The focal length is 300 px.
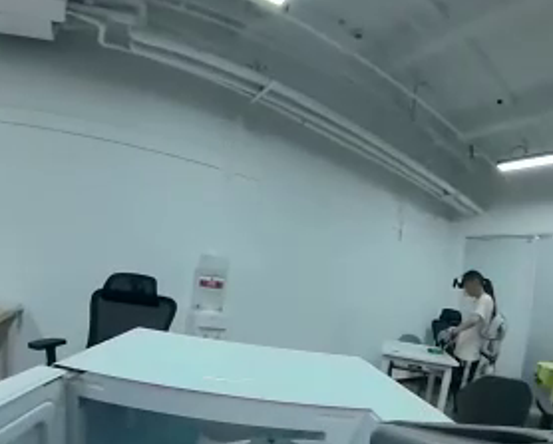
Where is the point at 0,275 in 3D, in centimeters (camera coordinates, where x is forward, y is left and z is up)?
(177.3, 208.6, -29.5)

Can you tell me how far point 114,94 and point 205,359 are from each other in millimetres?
2745

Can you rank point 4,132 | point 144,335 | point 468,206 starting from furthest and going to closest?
point 468,206
point 4,132
point 144,335

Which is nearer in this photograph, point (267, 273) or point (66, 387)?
point (66, 387)

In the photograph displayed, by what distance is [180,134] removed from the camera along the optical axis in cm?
265.5

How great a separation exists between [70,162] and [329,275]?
2668mm

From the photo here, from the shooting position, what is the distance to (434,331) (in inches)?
148.28

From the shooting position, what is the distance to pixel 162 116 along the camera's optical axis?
2.599m

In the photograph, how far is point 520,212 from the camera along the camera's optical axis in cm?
375.1

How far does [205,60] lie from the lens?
7.344 feet

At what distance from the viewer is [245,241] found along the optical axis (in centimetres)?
278.5

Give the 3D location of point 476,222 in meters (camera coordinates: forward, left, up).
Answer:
(4.289, -3.110, 0.117)

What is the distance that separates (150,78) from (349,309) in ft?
10.155

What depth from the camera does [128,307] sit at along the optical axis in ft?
5.046

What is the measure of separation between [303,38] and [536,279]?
13.260ft

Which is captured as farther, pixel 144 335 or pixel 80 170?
pixel 80 170

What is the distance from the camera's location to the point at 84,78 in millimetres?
2303

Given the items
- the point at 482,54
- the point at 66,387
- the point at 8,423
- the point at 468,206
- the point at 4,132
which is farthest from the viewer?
the point at 468,206

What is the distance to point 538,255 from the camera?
11.028 feet

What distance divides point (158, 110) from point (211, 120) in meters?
0.496

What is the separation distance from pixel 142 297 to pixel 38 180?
56.38 inches

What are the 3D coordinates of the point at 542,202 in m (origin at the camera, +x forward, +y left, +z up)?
(3.520, -3.692, 0.465)

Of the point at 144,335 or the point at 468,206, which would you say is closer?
the point at 144,335
